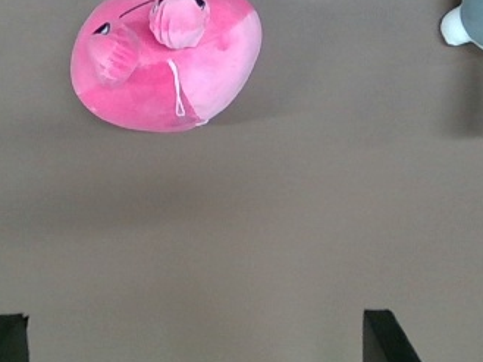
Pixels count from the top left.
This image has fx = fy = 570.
* **L/R offset from the gripper to the pink toy near (166,50):** 0.043 metres left
* **the pink toy near (166,50) distance from lens:** 0.482 metres
* **vertical end effector jog to the pink toy near (166,50) in wrist frame:** 0.077 metres up
